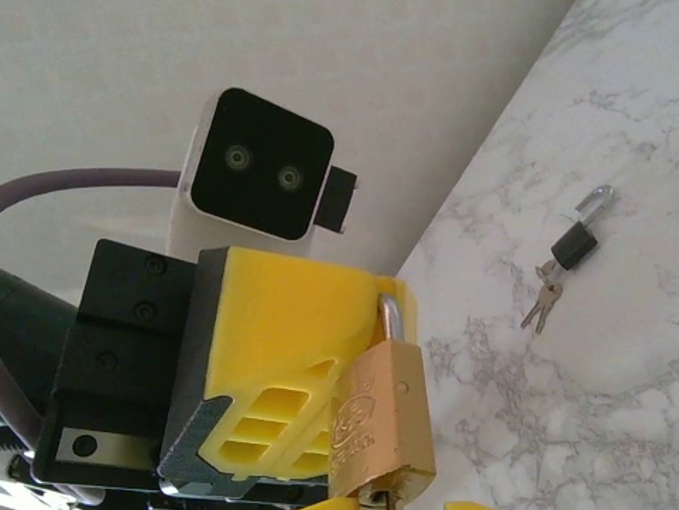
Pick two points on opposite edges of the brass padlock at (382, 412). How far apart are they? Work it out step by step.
True span: about 3.9 cm
Edge pixels: (382, 295), (382, 507)
Span in the image = 507 - 295 = 212 px
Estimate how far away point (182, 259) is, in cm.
17.9
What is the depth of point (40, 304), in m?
0.21
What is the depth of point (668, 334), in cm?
29.3
